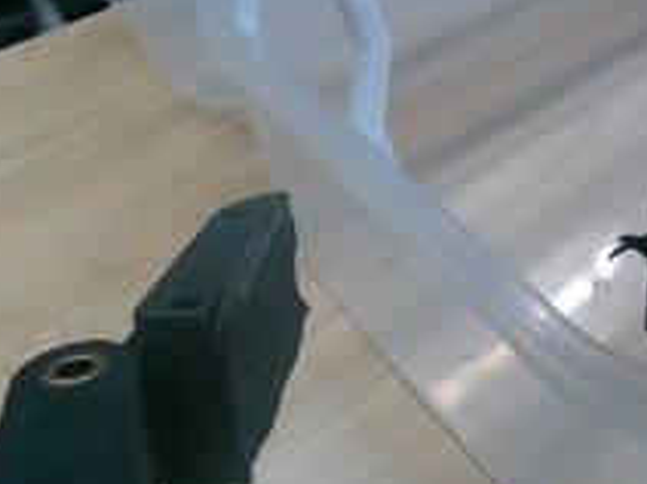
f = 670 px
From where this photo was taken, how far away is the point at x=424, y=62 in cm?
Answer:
Approx. 32.2 centimeters
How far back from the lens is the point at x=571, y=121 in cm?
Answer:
Approx. 28.2 centimeters
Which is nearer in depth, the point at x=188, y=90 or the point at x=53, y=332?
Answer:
The point at x=53, y=332
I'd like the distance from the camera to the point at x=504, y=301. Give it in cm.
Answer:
Approx. 10.9 centimeters
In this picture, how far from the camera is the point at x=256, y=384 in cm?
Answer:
Approx. 8.8 centimeters
